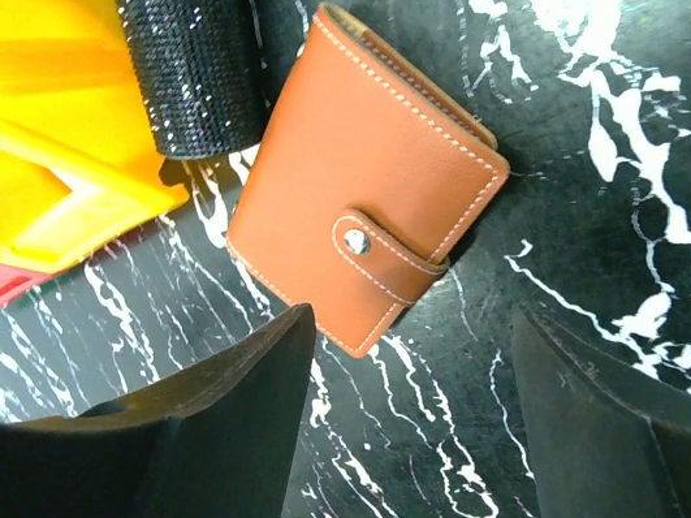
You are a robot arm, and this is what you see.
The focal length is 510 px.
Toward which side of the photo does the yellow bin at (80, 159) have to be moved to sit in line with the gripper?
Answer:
right
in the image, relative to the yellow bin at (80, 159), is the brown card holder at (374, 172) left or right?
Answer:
right
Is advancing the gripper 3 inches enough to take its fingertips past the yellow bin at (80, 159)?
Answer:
yes
